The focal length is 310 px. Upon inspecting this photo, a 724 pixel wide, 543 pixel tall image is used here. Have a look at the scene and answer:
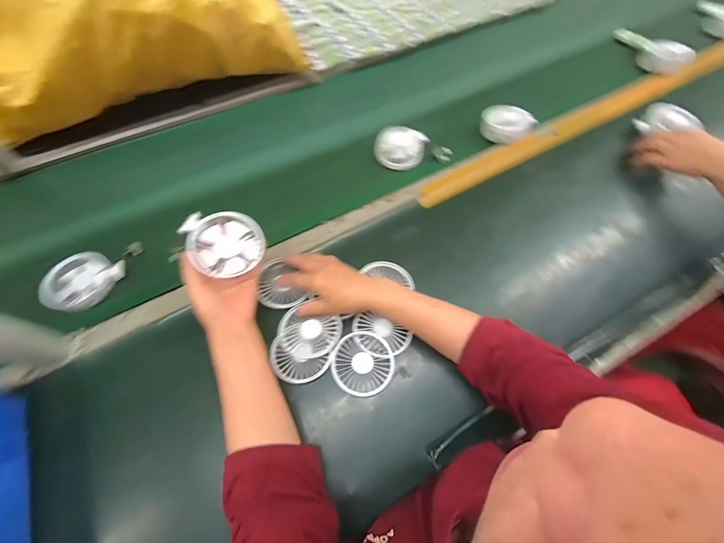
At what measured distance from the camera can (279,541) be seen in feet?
0.891

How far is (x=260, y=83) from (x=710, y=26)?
1.212 m

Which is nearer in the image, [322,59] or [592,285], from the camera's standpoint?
[592,285]

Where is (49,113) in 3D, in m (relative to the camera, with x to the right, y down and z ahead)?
(-0.628, -0.318, 0.622)

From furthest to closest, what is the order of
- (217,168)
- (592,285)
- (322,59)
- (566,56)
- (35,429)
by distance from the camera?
1. (566,56)
2. (322,59)
3. (217,168)
4. (592,285)
5. (35,429)

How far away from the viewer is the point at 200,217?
0.420 m

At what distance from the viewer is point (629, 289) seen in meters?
0.511

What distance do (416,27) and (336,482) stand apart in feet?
3.463

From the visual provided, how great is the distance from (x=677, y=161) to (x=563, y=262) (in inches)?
11.03

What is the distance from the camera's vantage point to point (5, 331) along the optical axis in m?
0.384

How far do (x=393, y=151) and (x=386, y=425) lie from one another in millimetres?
481

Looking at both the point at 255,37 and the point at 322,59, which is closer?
the point at 255,37

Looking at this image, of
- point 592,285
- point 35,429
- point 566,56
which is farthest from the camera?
point 566,56

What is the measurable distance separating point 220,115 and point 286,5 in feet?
1.776

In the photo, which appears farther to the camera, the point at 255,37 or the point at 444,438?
the point at 255,37

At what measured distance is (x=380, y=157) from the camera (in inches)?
24.62

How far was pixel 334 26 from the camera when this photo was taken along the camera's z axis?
0.863 meters

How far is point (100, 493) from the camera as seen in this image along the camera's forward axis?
413mm

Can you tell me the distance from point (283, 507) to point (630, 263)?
0.636 m

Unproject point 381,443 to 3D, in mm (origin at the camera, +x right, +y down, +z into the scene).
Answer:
(27, 231, 415)

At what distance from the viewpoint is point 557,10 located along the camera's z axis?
2.792 feet

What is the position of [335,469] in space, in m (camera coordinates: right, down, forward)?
(-0.035, 0.260, 0.406)

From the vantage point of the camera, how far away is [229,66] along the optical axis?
0.681 m
